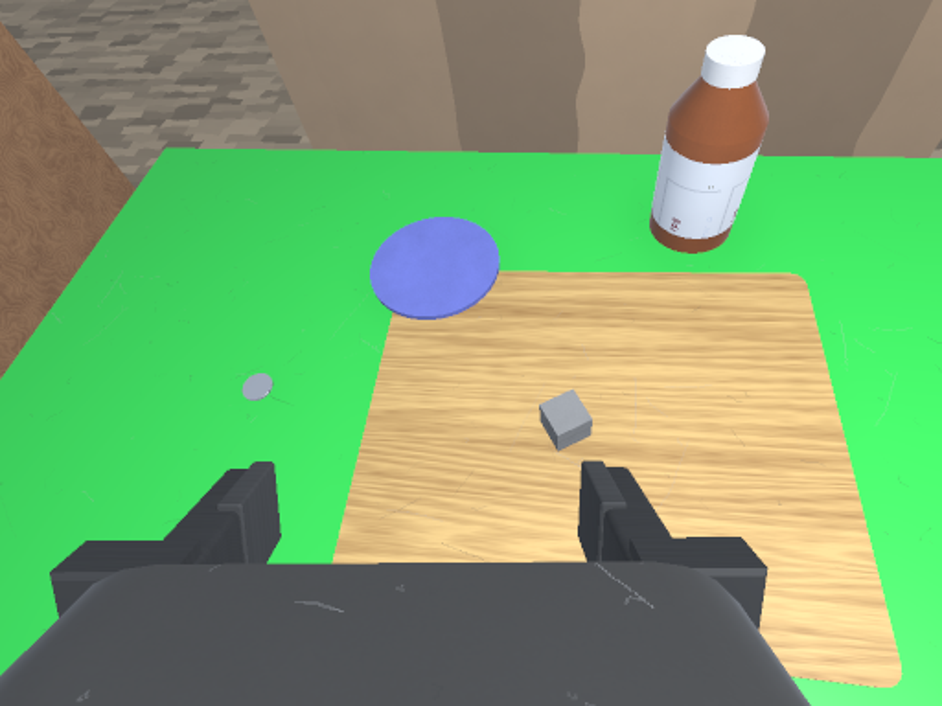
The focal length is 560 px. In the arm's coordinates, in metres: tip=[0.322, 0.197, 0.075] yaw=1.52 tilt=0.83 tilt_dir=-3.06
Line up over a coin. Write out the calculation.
Coin: at (256, 387)
Spot straight below the gripper: (492, 603)
Gap right in the image ≈ -0.158 m
Gap up in the image ≈ 0.141 m
Image right, in the arm's axes = (cos(yaw), sin(yaw)) = (cos(1.52), sin(1.52)) = (0.051, 0.999)
Image up, in the arm's axes = (-sin(yaw), cos(yaw)) = (-0.999, 0.051)
Move = gap right × image right + gap up × image up = -0.158 × (0.051, 0.999) + 0.141 × (-0.999, 0.051) = (-0.149, -0.151) m
New position = tip + move = (0.322, 0.197) + (-0.149, -0.151) = (0.173, 0.046) m
Distance to move = √((-0.149)² + (-0.151)²) = 0.212 m
Lined up to begin with (within 0.02 m)? 0.212 ≥ 0.02, so no
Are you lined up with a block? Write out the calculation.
Block: at (565, 420)
Spot straight below the gripper: (492, 603)
Gap right in the image ≈ 0.046 m
Gap up in the image ≈ 0.091 m
Image right, in the arm's axes = (cos(yaw), sin(yaw)) = (cos(1.52), sin(1.52)) = (0.051, 0.999)
Image up, in the arm's axes = (-sin(yaw), cos(yaw)) = (-0.999, 0.051)
Move = gap right × image right + gap up × image up = 0.046 × (0.051, 0.999) + 0.091 × (-0.999, 0.051) = (-0.089, 0.051) m
New position = tip + move = (0.322, 0.197) + (-0.089, 0.051) = (0.233, 0.248) m
Distance to move = √((-0.089)² + 0.051²) = 0.103 m
Lined up (within 0.02 m)? 0.103 ≥ 0.02, so no
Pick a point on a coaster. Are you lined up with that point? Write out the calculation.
Coaster: at (435, 267)
Spot straight below the gripper: (492, 603)
Gap right in the image ≈ -0.037 m
Gap up in the image ≈ 0.231 m
Image right, in the arm's axes = (cos(yaw), sin(yaw)) = (cos(1.52), sin(1.52)) = (0.051, 0.999)
Image up, in the arm's axes = (-sin(yaw), cos(yaw)) = (-0.999, 0.051)
Move = gap right × image right + gap up × image up = -0.037 × (0.051, 0.999) + 0.231 × (-0.999, 0.051) = (-0.233, -0.025) m
New position = tip + move = (0.322, 0.197) + (-0.233, -0.025) = (0.089, 0.172) m
Distance to move = √((-0.233)² + (-0.025)²) = 0.234 m
Lined up (within 0.02 m)? 0.234 ≥ 0.02, so no
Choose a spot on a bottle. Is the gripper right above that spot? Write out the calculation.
Bottle: at (711, 148)
Spot straight below the gripper: (492, 603)
Gap right in the image ≈ 0.143 m
Gap up in the image ≈ 0.230 m
Image right, in the arm's axes = (cos(yaw), sin(yaw)) = (cos(1.52), sin(1.52)) = (0.051, 0.999)
Image up, in the arm's axes = (-sin(yaw), cos(yaw)) = (-0.999, 0.051)
Move = gap right × image right + gap up × image up = 0.143 × (0.051, 0.999) + 0.230 × (-0.999, 0.051) = (-0.222, 0.155) m
New position = tip + move = (0.322, 0.197) + (-0.222, 0.155) = (0.100, 0.352) m
Distance to move = √((-0.222)² + 0.155²) = 0.271 m
Lined up (within 0.02 m)? 0.271 ≥ 0.02, so no
